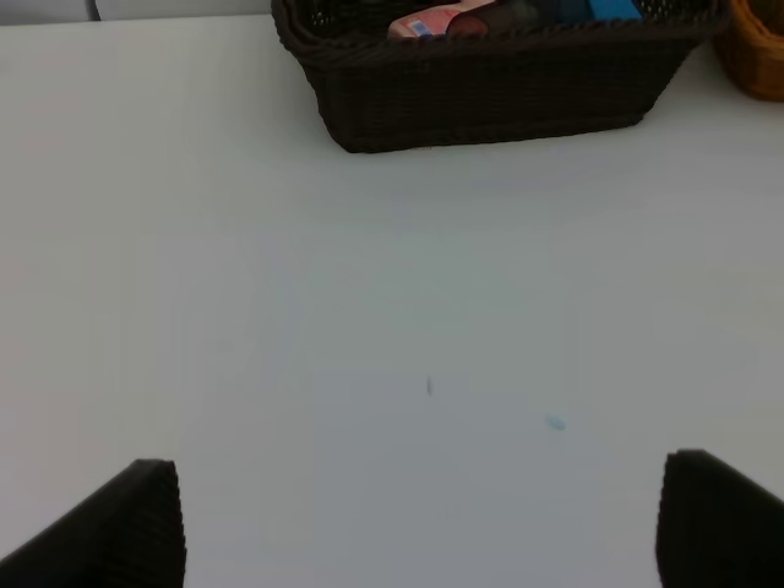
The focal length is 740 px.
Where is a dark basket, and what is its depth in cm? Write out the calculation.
Location: (490, 92)
Opposite edges: (305, 76), (673, 76)
Span in the image = 673 - 305 = 368 px
Physical span: about 24.7 cm
Depth = focal length * physical span / span in the image = 740 * 24.7 / 368 = 49.7 cm
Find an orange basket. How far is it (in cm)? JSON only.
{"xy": [758, 61], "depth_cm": 54.7}
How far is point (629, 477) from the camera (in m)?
0.39
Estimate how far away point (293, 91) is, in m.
0.57
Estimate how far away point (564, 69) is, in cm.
48.6
